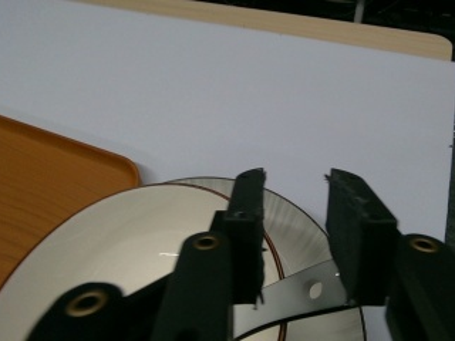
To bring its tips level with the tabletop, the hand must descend 99 mm.
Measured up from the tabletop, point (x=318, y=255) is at 17 mm.
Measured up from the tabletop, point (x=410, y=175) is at 0 mm.
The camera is 191 mm above the tabletop.
